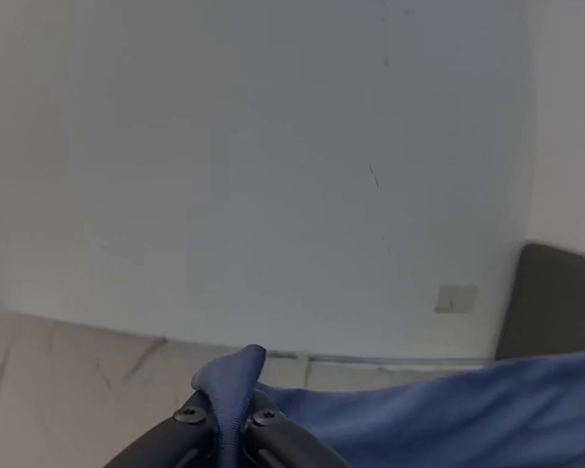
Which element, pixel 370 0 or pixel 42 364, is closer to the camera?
pixel 42 364

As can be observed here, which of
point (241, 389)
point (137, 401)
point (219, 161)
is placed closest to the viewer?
point (241, 389)

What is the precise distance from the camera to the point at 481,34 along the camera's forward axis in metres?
1.054

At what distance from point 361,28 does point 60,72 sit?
105.2cm

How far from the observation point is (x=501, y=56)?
3.513 feet

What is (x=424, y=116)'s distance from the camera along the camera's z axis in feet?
3.558

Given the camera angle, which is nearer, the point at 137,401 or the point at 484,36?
the point at 137,401

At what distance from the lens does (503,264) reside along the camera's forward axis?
1188 mm

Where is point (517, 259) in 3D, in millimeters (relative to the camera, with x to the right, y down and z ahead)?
(884, 93, 1189)

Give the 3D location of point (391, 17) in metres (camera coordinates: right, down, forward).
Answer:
(0.367, -0.735, 1.025)

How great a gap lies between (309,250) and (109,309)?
735 mm

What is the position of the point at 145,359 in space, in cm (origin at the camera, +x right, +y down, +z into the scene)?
(-44.8, 39.4, 95.9)

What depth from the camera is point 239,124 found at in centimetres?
103.9

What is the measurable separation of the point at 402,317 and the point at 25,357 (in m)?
1.260

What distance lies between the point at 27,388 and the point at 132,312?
0.475m

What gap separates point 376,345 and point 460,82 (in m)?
0.973

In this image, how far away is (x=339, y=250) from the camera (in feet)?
3.695

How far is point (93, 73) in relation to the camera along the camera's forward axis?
37.85 inches

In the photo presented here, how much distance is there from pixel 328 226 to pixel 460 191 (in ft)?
1.611

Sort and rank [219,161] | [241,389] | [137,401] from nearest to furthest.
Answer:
[241,389]
[137,401]
[219,161]

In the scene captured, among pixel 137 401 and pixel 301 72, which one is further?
pixel 301 72

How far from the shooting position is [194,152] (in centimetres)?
103.9

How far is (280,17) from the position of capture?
997mm
